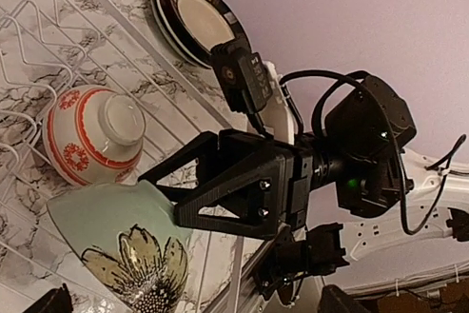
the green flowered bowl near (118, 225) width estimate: 8.9 cm
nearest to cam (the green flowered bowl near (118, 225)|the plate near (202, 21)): the green flowered bowl
